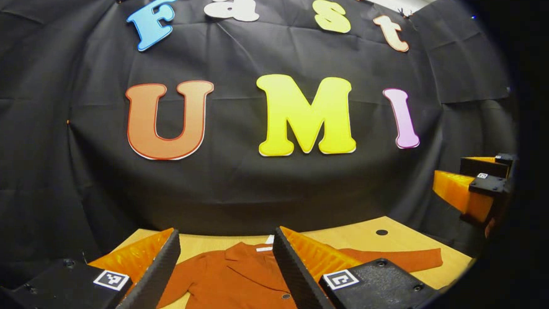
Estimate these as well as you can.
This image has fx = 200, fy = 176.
Can you estimate how far the spot at [273, 205] is from the spot at [219, 267]? In cm, please. -> 29 cm
Distance of the table at [362, 235] from the lens? In cm, please. -> 66 cm
the spot at [276, 154] or the spot at [377, 85] nearer to camera -> the spot at [276, 154]
